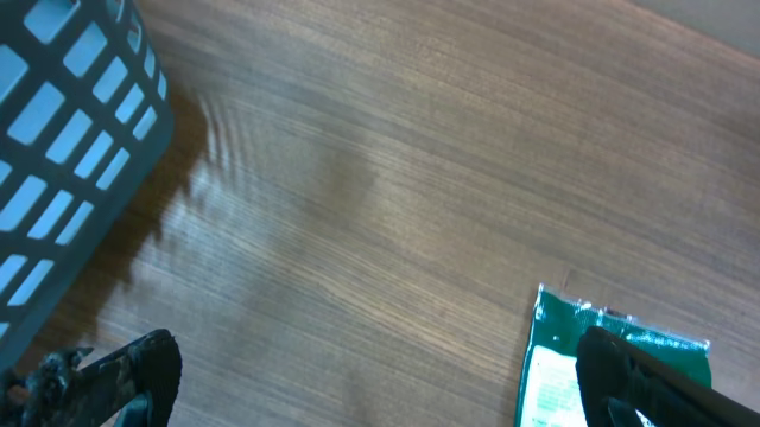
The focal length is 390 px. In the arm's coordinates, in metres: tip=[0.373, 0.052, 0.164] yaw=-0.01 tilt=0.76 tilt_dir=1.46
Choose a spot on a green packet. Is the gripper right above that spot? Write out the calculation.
Green packet: at (550, 408)
Going straight down, the gripper lands at: (352, 340)
Error right in the picture ≈ 0.133 m
Error up in the picture ≈ -0.043 m
Picture right, in the arm's axes = (cos(yaw), sin(yaw)) = (cos(-0.01), sin(-0.01)) = (1.000, -0.010)
Picture up, in the arm's axes = (-sin(yaw), cos(yaw)) = (0.010, 1.000)
Move = error right × picture right + error up × picture up = 0.133 × (1.000, -0.010) + (-0.043) × (0.010, 1.000) = (0.133, -0.044) m
Target = tip + move = (0.373, 0.052) + (0.133, -0.044) = (0.506, 0.008) m
Distance to move = √(0.133² + (-0.044)²) = 0.140 m
Lined up (within 0.02 m)? 0.140 ≥ 0.02, so no
